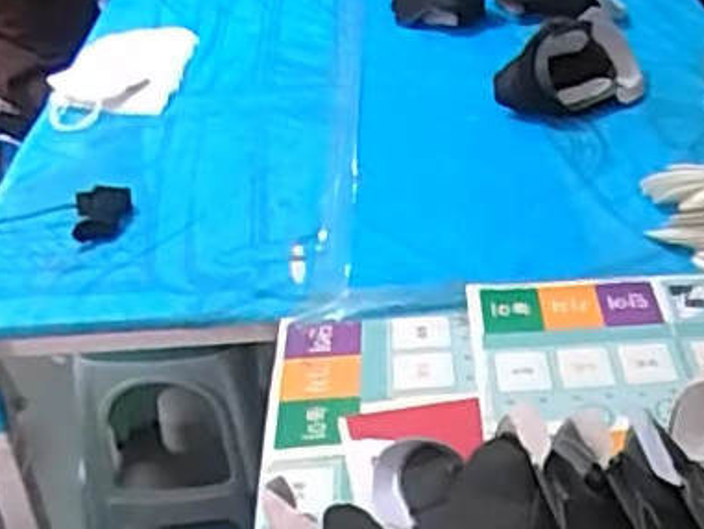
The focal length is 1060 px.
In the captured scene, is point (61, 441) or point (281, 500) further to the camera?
point (61, 441)

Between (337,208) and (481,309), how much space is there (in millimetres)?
333

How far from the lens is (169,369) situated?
1.86m

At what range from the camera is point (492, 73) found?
179.0 centimetres

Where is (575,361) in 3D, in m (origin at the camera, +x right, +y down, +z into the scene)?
(0.248, 0.109, 1.166)

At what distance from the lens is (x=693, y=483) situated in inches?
34.14

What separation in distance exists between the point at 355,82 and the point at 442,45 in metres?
0.23

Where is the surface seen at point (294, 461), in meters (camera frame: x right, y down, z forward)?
(-0.054, 0.200, 1.126)

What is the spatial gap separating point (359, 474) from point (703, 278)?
51.5 cm

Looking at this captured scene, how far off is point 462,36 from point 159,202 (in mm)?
704

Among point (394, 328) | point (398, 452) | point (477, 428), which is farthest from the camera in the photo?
point (394, 328)

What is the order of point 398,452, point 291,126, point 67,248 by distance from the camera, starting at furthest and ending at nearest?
point 291,126 → point 67,248 → point 398,452

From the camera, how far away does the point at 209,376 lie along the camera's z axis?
1.83 meters

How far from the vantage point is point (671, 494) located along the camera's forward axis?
0.84 meters

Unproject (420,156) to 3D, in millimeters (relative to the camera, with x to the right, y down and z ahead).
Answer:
(115, -180, 1780)

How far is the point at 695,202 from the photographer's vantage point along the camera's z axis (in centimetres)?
142.8

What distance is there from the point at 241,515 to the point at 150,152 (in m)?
0.65

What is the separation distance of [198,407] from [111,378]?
1.568 feet

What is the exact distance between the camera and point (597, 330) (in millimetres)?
1245

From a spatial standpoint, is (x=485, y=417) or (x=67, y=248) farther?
(x=67, y=248)

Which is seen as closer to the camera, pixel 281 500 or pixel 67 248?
pixel 281 500

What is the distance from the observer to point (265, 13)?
2100 millimetres

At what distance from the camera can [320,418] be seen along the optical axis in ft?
3.82
